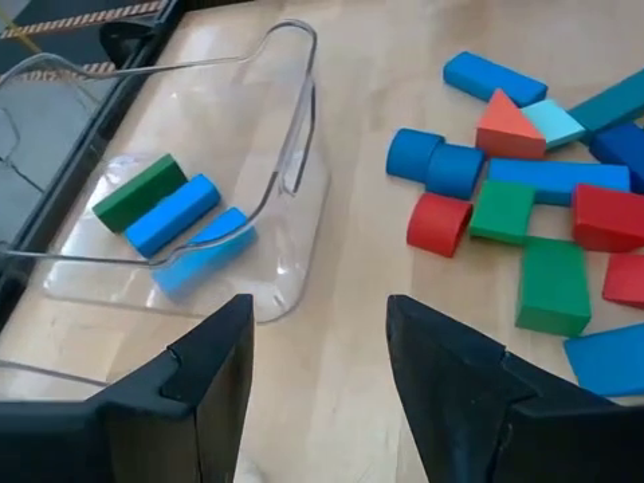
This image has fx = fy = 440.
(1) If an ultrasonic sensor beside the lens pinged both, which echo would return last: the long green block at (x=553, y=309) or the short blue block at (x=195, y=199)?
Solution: The short blue block.
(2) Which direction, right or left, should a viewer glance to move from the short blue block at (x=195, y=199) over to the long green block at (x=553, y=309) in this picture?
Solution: Right.
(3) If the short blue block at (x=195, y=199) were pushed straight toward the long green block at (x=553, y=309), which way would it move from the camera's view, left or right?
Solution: Right.
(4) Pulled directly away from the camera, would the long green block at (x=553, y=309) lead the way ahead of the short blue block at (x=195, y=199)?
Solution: No.
